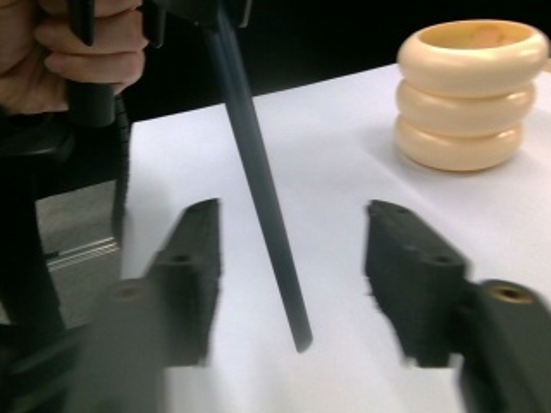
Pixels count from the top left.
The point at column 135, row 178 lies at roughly 38.5 cm from the camera.
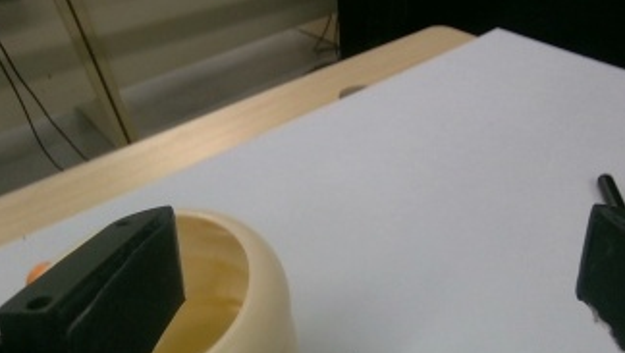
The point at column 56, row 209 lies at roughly 37.0 cm from the camera.
